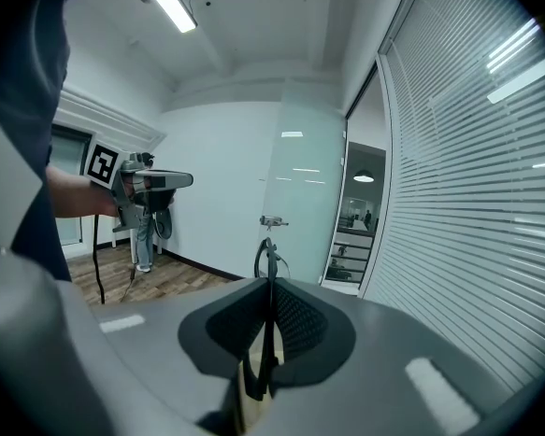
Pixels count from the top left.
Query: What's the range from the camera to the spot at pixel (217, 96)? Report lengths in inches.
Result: 64.7 inches.
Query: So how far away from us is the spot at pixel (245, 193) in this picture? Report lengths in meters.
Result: 1.703 meters.
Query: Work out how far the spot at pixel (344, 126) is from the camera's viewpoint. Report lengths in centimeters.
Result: 136.0 centimeters.
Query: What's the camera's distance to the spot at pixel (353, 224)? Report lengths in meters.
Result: 1.857 meters.
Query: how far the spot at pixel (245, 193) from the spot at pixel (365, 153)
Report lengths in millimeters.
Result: 1856 millimeters.
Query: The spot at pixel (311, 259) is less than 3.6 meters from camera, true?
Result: Yes.
